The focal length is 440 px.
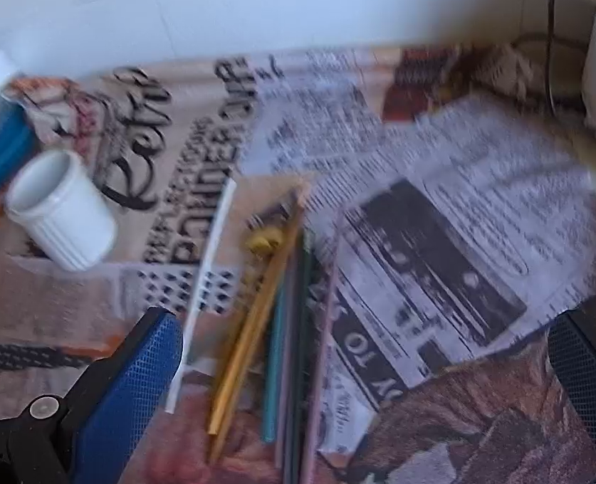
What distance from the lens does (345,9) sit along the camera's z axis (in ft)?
1.465

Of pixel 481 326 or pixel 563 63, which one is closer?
pixel 481 326

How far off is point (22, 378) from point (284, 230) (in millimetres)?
297

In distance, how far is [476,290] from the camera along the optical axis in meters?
0.320

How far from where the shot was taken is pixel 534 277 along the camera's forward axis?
31.3cm

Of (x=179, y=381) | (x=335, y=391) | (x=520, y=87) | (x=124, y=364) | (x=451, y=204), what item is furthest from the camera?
(x=520, y=87)

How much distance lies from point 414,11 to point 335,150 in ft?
0.620

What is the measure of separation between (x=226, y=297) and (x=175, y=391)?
9.0 cm

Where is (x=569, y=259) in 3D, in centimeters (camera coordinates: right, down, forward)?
(22.2, 2.0, 31.4)

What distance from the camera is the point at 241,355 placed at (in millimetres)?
324

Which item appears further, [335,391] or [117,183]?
[117,183]

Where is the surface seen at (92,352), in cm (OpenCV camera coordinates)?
(-18.3, 10.1, 35.3)

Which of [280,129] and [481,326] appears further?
[280,129]

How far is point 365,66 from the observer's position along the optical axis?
47.4 cm

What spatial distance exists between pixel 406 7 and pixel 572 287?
346 mm

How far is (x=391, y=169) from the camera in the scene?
412 mm

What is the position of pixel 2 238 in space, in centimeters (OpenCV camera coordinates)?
(-37.9, 0.7, 47.0)

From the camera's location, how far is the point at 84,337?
365 millimetres

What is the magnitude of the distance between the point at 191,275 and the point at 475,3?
0.416 meters

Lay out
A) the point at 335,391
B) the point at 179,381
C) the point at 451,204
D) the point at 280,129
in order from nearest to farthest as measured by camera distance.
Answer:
the point at 335,391 < the point at 179,381 < the point at 451,204 < the point at 280,129

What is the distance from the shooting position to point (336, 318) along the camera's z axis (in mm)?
332

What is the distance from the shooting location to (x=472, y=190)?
1.231ft

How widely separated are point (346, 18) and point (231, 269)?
1.012ft
